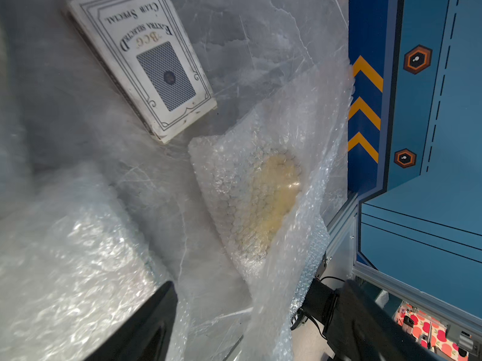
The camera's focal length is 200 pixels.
my fingertips and the small white card box at (143, 61): how far apart? Round it.
Around 16 centimeters, I'd say.
